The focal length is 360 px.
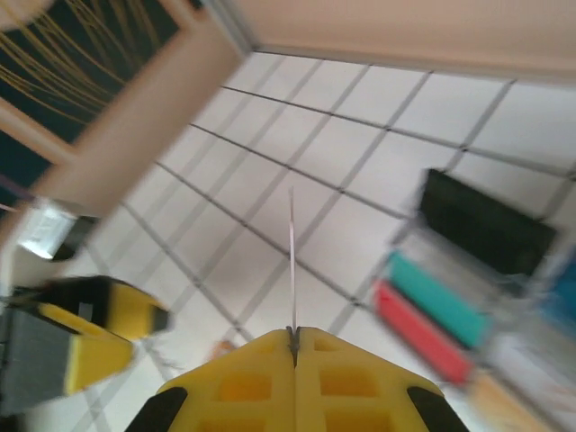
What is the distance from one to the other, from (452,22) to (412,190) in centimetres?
20.9

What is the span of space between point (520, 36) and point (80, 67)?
649mm

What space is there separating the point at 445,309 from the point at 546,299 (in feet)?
0.202

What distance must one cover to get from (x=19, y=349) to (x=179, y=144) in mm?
530

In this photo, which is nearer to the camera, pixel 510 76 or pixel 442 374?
pixel 442 374

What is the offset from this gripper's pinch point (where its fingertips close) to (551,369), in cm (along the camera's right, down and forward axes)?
(14.5, 4.9, 10.4)

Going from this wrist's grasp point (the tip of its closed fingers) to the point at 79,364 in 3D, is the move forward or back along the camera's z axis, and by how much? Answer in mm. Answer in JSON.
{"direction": "forward", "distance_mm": 111}

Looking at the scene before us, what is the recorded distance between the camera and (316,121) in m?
0.516

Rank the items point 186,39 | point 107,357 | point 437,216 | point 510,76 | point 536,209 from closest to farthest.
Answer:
point 107,357, point 437,216, point 536,209, point 510,76, point 186,39

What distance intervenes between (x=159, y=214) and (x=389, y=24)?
0.448 meters

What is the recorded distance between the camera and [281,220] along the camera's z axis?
0.453 metres

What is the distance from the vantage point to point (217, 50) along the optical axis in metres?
0.738

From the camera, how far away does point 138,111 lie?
0.683m

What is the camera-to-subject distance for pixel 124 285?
32.3 cm

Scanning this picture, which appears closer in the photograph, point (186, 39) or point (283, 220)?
point (283, 220)

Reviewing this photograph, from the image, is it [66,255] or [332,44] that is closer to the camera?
[66,255]

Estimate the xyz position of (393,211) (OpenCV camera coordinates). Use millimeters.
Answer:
(113, -9, 379)

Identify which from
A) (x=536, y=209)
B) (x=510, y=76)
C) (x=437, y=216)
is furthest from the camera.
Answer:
(x=510, y=76)

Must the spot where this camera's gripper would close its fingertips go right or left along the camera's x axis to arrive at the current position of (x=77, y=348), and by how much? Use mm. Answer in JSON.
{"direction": "left", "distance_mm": 124}

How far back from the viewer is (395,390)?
6.1cm

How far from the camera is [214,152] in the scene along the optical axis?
606 millimetres

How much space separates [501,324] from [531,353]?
21 mm

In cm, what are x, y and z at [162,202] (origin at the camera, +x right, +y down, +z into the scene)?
(-21.5, -3.0, 60.8)

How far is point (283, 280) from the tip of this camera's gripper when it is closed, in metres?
0.313

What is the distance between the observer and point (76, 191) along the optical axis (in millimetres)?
666

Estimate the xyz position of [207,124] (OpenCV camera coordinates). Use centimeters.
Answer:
(-15.0, -17.8, 66.5)

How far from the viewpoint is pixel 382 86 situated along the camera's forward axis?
483 mm
